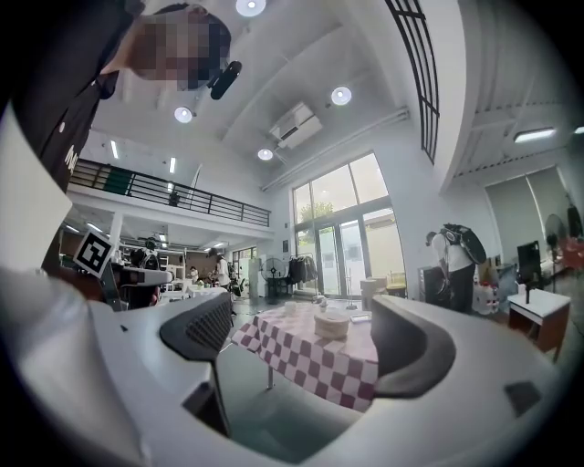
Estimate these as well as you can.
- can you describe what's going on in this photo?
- it's a fisheye view of a big, bright indoor space with a high white ceiling, tall windows and a railed upper level. a gripper is in the foreground facing a covered table with some items on it. a few people are around, including one close to the camera with a blurred-out face.
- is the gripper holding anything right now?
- no, the jaws are open and there's nothing between them up close.
- Estimate how far from the lens the spot at pixel (x=316, y=207) is.
- 4.96 meters.
- does the spot @ (x=333, y=324) sit further than 0.27 meters away from the lens
- Yes.
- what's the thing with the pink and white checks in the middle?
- it's a checkered tablecloth draped over a table.
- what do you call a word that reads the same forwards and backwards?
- it's called a palindrome, like "level".
- Compute the depth of the spot at pixel (x=188, y=144) in camera coordinates.
- 4.30 meters.
- Tell me the distance from the viewpoint to the spot at pixel (x=191, y=288).
- 2.09 meters.
